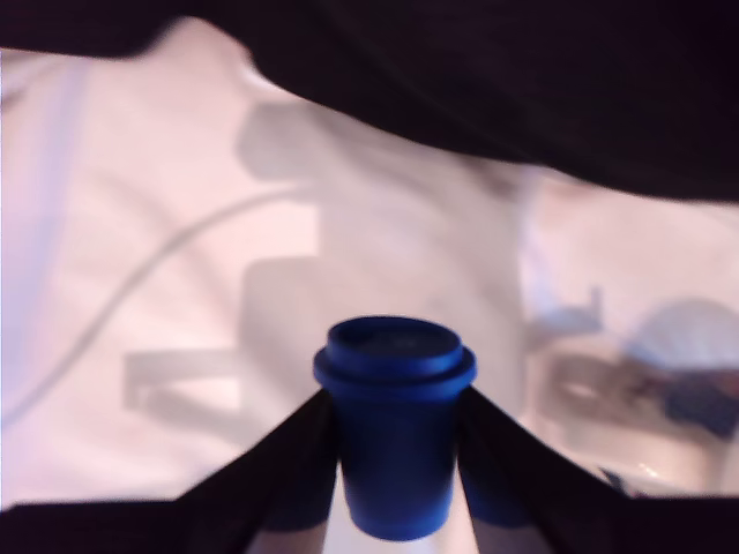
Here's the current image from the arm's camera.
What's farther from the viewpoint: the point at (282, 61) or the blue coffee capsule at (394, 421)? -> The point at (282, 61).
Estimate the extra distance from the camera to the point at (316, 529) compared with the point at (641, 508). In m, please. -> Around 0.049 meters.
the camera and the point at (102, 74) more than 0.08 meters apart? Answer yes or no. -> Yes.
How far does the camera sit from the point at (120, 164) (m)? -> Around 0.185 meters.
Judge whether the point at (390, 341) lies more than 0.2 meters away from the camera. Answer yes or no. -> No.
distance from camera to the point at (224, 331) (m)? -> Around 0.187 meters.
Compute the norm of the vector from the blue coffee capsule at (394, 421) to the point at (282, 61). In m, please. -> Around 0.152 meters.
